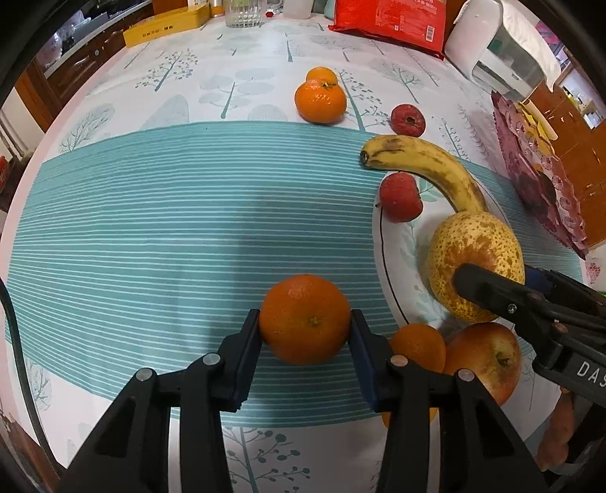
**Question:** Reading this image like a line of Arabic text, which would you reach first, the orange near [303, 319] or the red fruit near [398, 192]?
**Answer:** the red fruit

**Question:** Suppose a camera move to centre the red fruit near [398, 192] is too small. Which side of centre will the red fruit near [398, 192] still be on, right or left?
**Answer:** right

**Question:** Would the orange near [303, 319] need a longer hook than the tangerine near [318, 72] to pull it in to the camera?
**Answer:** no

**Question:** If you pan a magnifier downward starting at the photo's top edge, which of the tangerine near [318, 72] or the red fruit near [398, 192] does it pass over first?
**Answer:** the tangerine

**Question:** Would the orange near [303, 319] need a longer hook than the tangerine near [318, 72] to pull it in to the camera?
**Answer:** no

